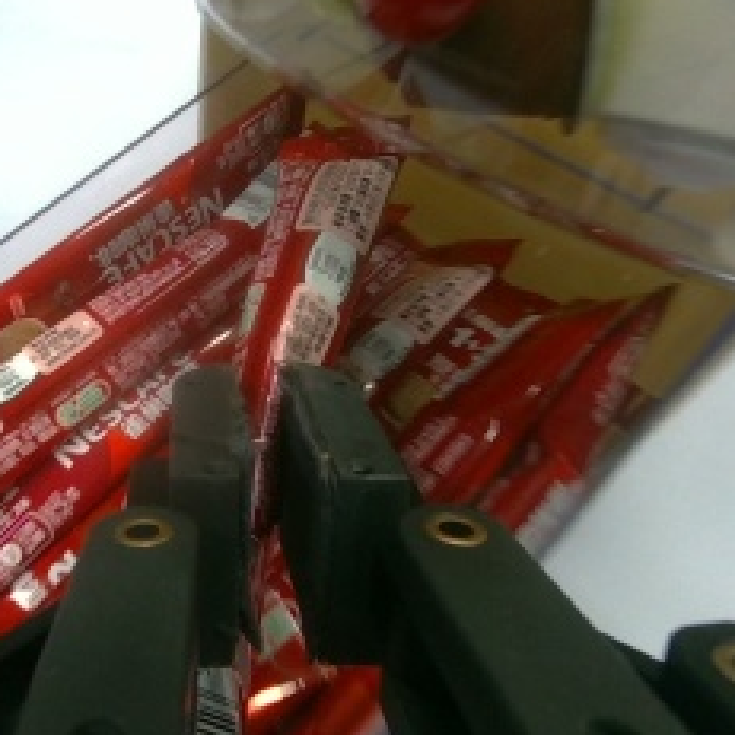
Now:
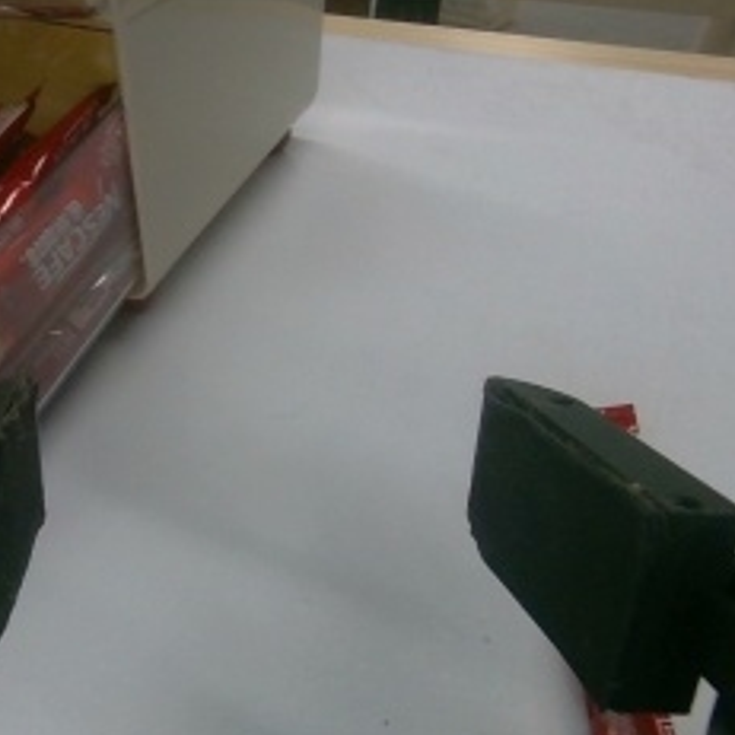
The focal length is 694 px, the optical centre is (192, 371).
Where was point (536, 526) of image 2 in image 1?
on the gripper
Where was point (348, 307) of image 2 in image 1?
out of view
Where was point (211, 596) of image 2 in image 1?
out of view
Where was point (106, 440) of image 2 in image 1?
hidden
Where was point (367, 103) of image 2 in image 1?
out of view
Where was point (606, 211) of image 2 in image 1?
out of view
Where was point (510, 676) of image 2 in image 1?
out of view
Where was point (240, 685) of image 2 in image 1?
out of view
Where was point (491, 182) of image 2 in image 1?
out of view
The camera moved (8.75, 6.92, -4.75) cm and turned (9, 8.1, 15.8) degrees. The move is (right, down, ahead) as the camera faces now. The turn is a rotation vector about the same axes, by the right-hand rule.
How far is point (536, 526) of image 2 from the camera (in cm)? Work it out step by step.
Same point in image 1: it moves with the camera, so can't triangulate
Depth ≈ 8.3 cm
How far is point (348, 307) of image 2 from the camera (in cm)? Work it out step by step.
Same point in image 1: out of view, so can't triangulate
Depth ≈ 24.3 cm
